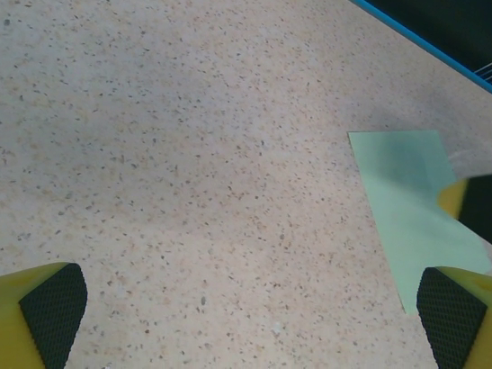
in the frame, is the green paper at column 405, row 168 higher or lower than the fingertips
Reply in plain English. In the frame, the green paper at column 405, row 168 appears higher than the fingertips.
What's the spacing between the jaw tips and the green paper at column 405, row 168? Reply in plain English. About 37.6 centimetres straight-line.
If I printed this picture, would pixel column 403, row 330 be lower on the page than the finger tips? Yes.
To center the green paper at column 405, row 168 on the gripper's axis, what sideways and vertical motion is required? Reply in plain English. It's 18.3 centimetres right and 13.4 centimetres down.
